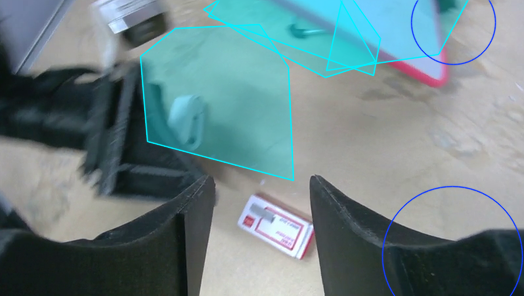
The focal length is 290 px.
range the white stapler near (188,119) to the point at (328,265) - 26.6 cm
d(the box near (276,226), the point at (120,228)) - 21.6 cm
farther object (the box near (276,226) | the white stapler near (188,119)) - the white stapler
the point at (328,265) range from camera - 10.5 cm
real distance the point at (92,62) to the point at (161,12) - 29.8 cm
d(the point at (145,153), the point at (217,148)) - 13.7 cm
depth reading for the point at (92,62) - 45.3 cm
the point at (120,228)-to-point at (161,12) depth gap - 14.4 cm
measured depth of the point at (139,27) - 22.6 cm
